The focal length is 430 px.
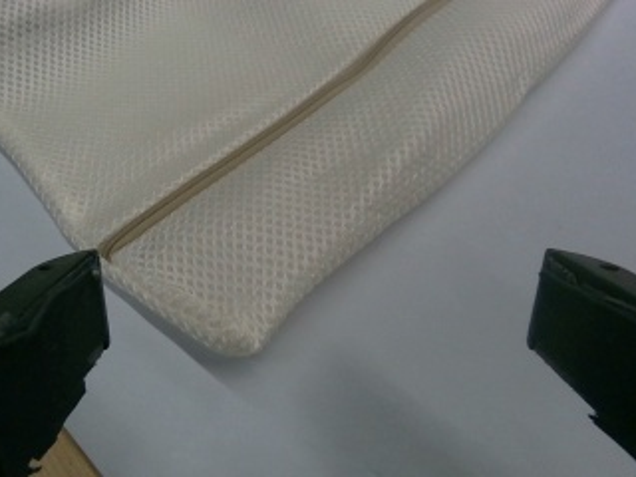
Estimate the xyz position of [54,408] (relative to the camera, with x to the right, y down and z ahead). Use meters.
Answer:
(-0.043, 0.028, 0.067)

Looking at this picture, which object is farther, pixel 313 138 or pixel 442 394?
pixel 313 138

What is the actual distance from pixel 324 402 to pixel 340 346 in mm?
20

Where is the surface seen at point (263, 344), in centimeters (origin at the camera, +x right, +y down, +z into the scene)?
(-1.9, 3.6, 14.6)

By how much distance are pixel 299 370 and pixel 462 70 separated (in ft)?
0.531

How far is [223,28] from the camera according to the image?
0.797ft

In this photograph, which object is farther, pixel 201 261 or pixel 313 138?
pixel 313 138

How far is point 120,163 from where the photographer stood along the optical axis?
193 millimetres

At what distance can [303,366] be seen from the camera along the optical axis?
0.149 meters

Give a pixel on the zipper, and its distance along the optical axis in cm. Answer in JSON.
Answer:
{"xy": [257, 140], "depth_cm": 19.1}

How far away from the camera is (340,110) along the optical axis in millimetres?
203

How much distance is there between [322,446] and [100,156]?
16.0 centimetres

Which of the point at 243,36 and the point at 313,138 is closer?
the point at 313,138

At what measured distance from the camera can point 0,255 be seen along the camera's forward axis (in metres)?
0.175

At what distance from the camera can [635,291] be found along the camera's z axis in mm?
74

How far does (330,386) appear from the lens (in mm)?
146

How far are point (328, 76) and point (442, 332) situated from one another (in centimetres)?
13.1

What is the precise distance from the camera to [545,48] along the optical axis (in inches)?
8.84
